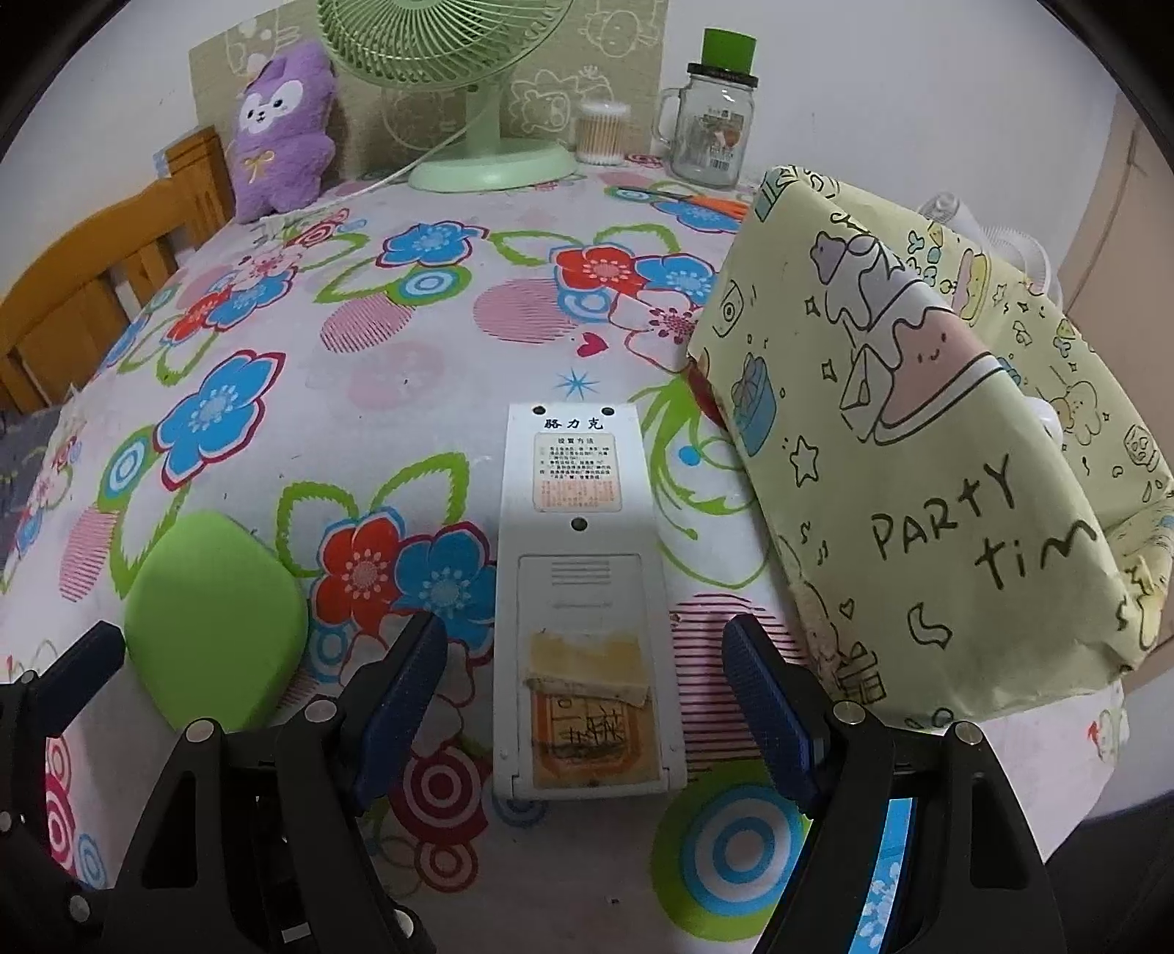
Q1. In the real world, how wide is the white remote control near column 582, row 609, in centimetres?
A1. Approx. 4.3 cm.

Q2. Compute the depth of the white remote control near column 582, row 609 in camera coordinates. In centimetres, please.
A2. Approx. 10.9 cm.

